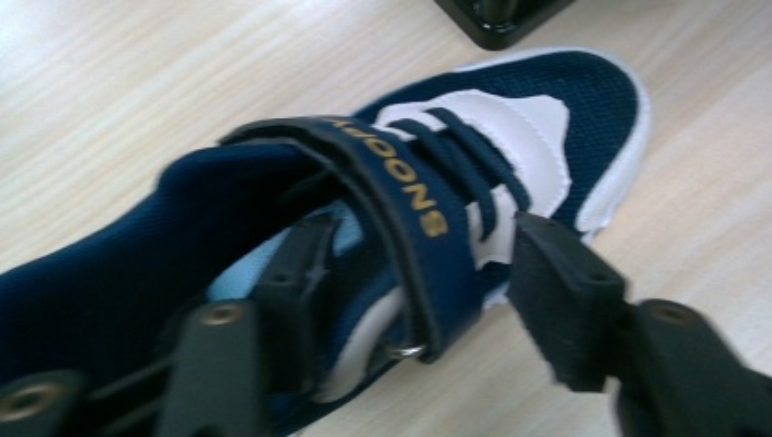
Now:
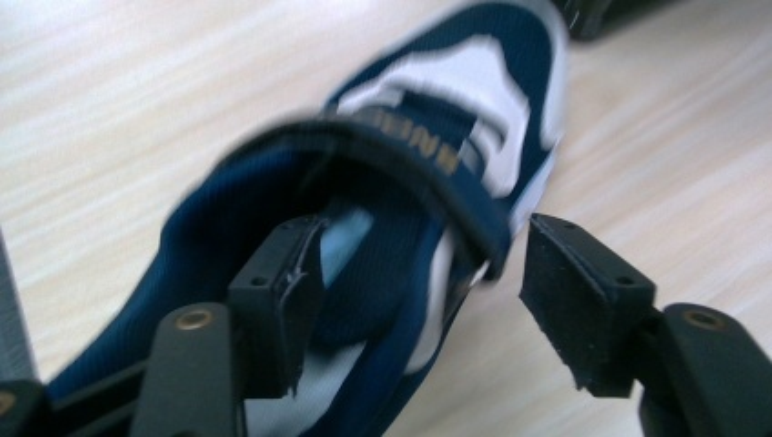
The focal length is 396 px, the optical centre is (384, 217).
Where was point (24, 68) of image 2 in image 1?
out of view
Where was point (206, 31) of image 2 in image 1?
[129, 92]
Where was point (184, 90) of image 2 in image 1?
[114, 155]
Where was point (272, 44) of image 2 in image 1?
[195, 95]
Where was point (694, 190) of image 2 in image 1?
[631, 178]
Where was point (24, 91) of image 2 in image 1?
out of view
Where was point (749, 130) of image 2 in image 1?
[677, 108]
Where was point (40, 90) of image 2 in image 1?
out of view
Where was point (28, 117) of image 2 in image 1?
out of view
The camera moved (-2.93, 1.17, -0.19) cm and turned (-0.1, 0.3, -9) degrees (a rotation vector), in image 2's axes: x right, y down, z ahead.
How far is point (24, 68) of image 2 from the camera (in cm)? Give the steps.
Match in image 1: out of view, so can't triangulate
Depth by eye ≈ 20.6 cm
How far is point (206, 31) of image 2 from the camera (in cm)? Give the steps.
Match in image 1: (129, 92)
Lens distortion: small
With the camera's turn undone = (129, 92) rotated by (0.1, -0.3, 9) degrees = (149, 52)
Disparity in x = 149 - 206 = -57 px
Pixels from centre = 149 - 384 = -235 px
Depth = (focal length × move right - pixels from centre × move ahead) / disparity = (396 × (-2.93) - (-235) × (-0.19)) / (-57) = (-1160.28 - 44.65) / (-57) = -1204.93 / (-57) = 21.1 cm
